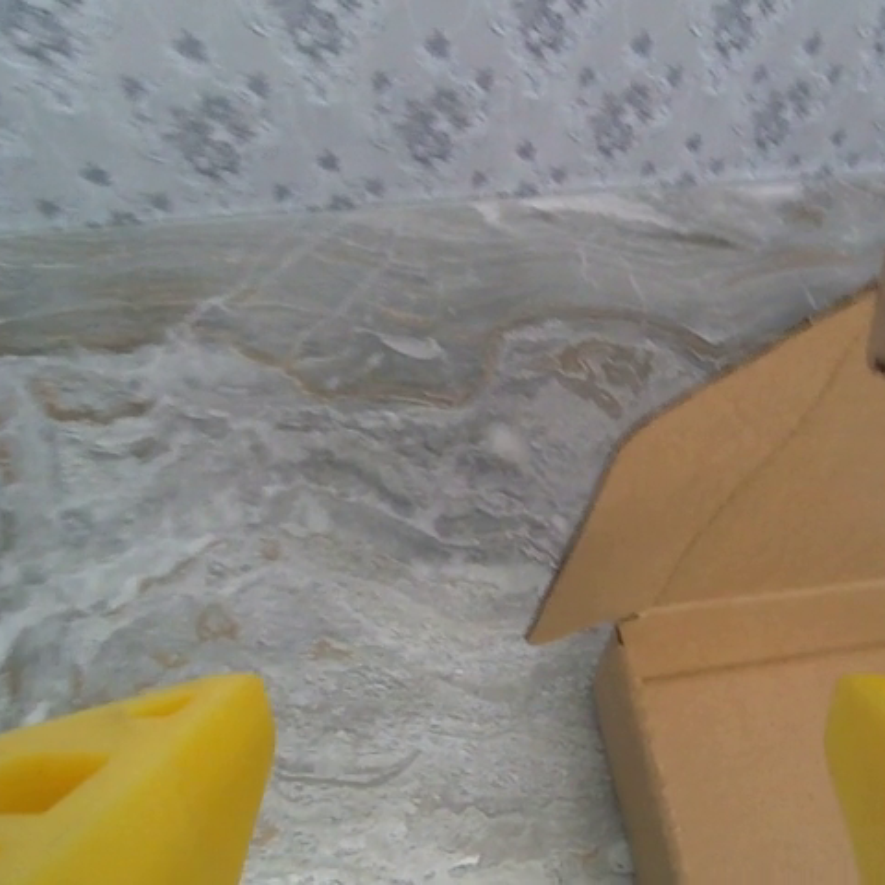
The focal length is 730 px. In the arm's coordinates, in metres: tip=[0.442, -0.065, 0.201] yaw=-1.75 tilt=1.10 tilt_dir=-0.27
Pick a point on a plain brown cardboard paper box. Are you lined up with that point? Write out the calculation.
Plain brown cardboard paper box: at (817, 520)
Where the gripper would land if lowered straight down: (464, 876)
Offset right in the picture: about 0.085 m
Offset up in the picture: about 0.074 m
Picture right, in the arm's axes = (cos(yaw), sin(yaw)) = (cos(-1.75), sin(-1.75)) = (-0.178, -0.984)
Picture up, in the arm's axes = (-sin(yaw), cos(yaw)) = (0.984, -0.178)
Move = offset right * picture right + offset up * picture up = 0.085 * (-0.178, -0.984) + 0.074 * (0.984, -0.178) = (0.058, -0.097) m
Target = tip + move = (0.442, -0.065) + (0.058, -0.097) = (0.500, -0.162) m
Length of the move = sqrt(0.058^2 + (-0.097)^2) = 0.113 m
Lined up (within 0.02 m)? 0.113 >= 0.02, so no
